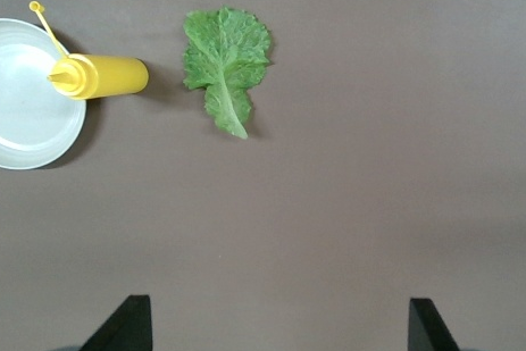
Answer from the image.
- If the yellow squeeze bottle at pixel x=78, y=75 is nudged a bit to the right in the camera view, does the horizontal gap between it and the green lettuce leaf shrink?
- Yes.
- Sliding the yellow squeeze bottle at pixel x=78, y=75 straight sideways out of the frame, which way is the shorter trip, left or right?
- Left.
- If the gripper's shell got scuffed by the green lettuce leaf, which side, right or left in the camera's view, would the scuff most likely be on?
- Left.
